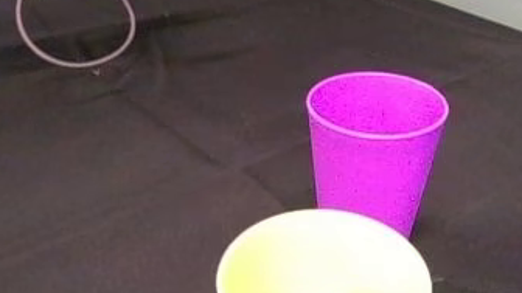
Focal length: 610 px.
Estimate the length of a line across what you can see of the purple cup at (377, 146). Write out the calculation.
True size ≈ 5.6 cm
Edge pixels: (310, 126), (431, 163)
Apparent size = √((431 - 310)² + (163 - 126)²) = 127 px
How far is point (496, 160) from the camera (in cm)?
38.4
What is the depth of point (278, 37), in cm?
55.7
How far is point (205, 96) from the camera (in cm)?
46.0
